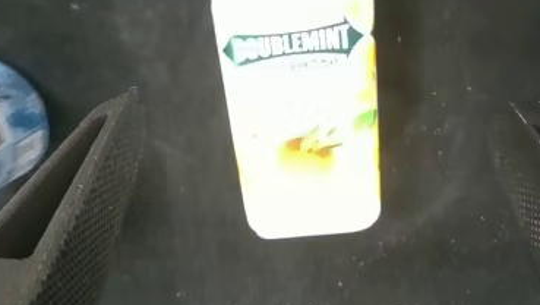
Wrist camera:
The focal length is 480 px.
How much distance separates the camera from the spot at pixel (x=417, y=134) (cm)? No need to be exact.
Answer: 17 cm
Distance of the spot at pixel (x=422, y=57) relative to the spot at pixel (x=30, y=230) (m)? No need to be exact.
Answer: 0.12 m
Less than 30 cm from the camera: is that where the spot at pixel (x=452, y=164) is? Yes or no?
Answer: yes
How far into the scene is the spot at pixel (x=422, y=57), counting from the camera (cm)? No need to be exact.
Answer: 15 cm
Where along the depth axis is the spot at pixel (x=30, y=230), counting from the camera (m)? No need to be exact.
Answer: 0.09 m
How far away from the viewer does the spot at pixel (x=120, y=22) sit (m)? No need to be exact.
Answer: 0.15 m
